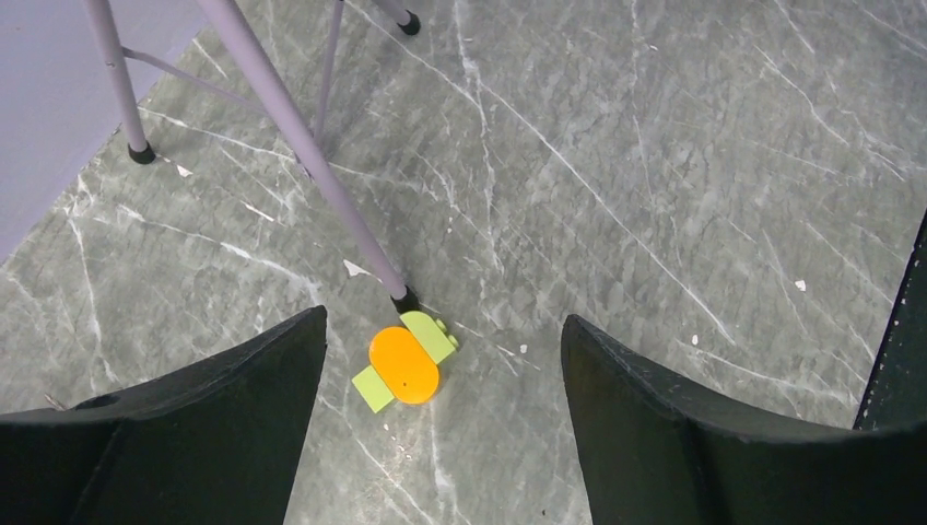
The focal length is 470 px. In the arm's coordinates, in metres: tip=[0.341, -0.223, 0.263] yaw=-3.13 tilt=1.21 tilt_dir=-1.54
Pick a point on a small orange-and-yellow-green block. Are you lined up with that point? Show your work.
Small orange-and-yellow-green block: pixel (405, 364)
Spot straight below the gripper: (469, 383)
Gap right in the picture ≈ -0.047 m
Gap up in the picture ≈ 0.011 m
Picture right, in the arm's axes = (cos(yaw), sin(yaw)) = (cos(-3.13), sin(-3.13)) = (-1.000, -0.012)
Picture up, in the arm's axes = (-sin(yaw), cos(yaw)) = (0.012, -1.000)
Move = gap right × picture right + gap up × picture up = -0.047 × (-1.000, -0.012) + 0.011 × (0.012, -1.000) = (0.047, -0.010) m
Goal = tip + move = (0.341, -0.223) + (0.047, -0.010) = (0.388, -0.233) m
Length of the move = √(0.047² + (-0.010)²) = 0.048 m
Lined up (within 0.02 m)? 0.048 ≥ 0.02, so no
